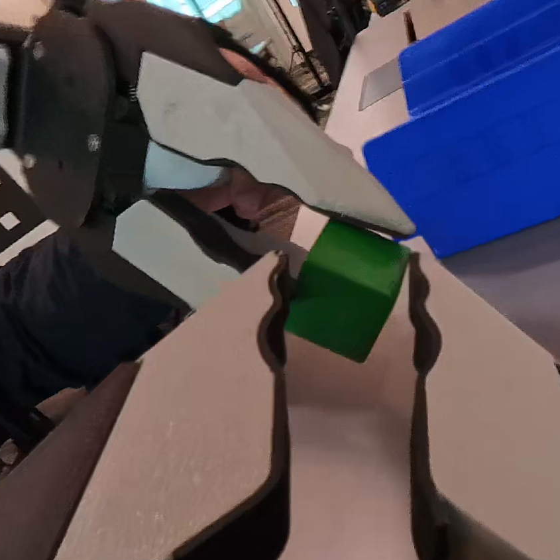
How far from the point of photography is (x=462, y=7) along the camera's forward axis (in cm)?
103.7

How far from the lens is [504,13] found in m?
0.432

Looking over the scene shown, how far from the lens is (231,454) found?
7.7 cm

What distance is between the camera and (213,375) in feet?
0.305

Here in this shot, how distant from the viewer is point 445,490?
0.223 ft

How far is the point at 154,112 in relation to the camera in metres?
0.182

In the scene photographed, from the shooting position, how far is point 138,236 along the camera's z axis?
197mm

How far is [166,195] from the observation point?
0.193m
